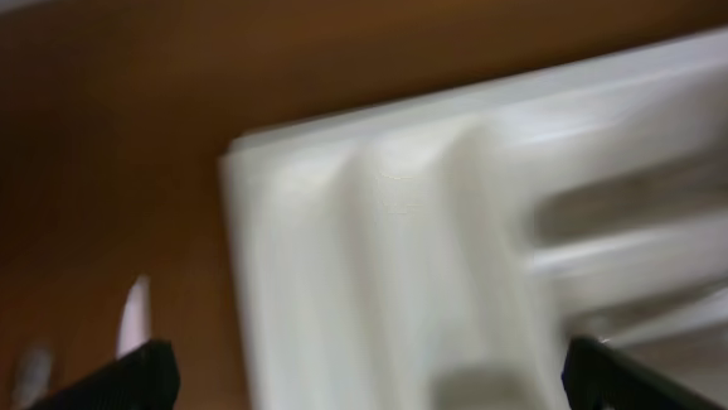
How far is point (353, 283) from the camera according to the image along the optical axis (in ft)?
1.004

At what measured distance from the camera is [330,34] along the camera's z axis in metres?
0.361

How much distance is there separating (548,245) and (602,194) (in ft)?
0.180

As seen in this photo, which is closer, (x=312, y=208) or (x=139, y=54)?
(x=312, y=208)

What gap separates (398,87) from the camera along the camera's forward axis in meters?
0.339

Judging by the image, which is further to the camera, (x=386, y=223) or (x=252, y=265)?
(x=386, y=223)

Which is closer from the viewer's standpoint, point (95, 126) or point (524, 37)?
point (524, 37)

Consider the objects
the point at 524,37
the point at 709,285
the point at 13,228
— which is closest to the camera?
the point at 709,285

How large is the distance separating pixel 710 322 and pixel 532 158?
0.159m

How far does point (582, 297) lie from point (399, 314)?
12.8cm

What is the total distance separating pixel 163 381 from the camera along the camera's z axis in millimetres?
90

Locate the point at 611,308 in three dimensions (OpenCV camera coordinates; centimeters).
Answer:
(16.9, 7.1, 27.1)

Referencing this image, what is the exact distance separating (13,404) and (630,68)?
519mm

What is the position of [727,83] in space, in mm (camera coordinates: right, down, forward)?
(256, -85, 281)

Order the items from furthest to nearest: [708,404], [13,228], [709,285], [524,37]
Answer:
1. [13,228]
2. [524,37]
3. [709,285]
4. [708,404]

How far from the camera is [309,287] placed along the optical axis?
31.1 cm

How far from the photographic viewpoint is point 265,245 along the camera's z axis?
279 millimetres

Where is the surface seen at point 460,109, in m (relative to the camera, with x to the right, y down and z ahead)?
(0.065, -0.065, 0.276)

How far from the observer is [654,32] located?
0.317 m

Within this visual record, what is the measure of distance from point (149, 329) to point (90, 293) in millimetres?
64

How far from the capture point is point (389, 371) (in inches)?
11.29

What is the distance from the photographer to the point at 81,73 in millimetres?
392

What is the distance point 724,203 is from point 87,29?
55.8 centimetres
